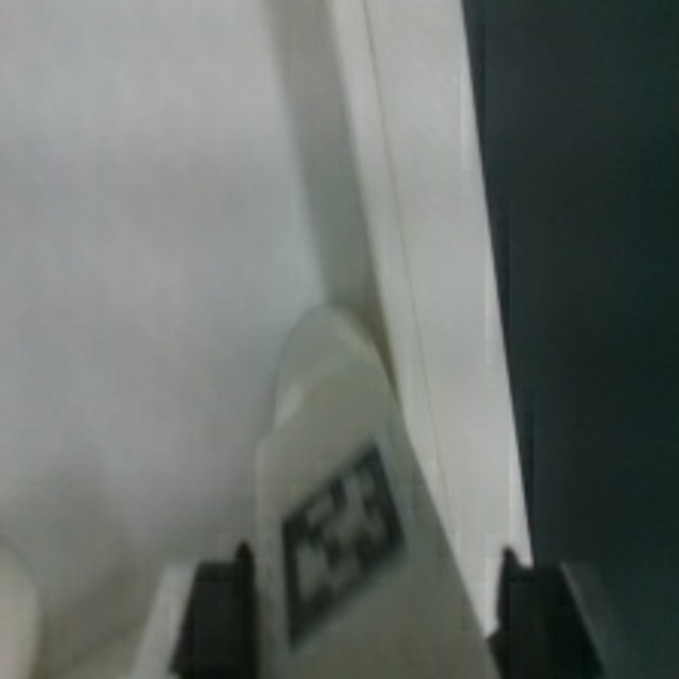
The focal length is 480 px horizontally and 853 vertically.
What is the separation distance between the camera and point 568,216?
0.149 meters

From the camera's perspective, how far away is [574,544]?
0.171 metres

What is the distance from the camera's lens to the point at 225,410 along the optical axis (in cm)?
14.6

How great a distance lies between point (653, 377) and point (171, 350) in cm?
15.7

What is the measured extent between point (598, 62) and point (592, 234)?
1.15 inches

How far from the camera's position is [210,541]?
0.500 feet

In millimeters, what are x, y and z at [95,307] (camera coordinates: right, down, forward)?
(-71, -4, 137)

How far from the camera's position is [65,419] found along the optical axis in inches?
5.59

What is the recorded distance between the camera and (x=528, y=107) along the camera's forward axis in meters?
0.142

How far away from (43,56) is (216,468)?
0.258ft

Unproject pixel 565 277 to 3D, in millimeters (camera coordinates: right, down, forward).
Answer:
(70, -10, 153)

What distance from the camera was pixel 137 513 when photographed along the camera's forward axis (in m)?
0.149

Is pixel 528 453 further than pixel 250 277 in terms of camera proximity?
Yes

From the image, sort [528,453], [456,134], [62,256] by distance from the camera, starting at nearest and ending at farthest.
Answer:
[456,134], [62,256], [528,453]

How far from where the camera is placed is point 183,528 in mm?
151

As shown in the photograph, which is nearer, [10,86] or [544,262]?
[10,86]

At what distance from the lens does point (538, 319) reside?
0.506ft

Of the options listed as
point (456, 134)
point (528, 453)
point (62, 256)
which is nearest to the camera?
point (456, 134)

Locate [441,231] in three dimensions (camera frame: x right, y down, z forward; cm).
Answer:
(2.4, -1.4, 11.7)

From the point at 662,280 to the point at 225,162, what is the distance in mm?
139

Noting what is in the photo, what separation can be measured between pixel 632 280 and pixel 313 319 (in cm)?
10.3

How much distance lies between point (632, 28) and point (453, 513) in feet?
0.315

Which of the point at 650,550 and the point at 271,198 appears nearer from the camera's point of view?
the point at 271,198
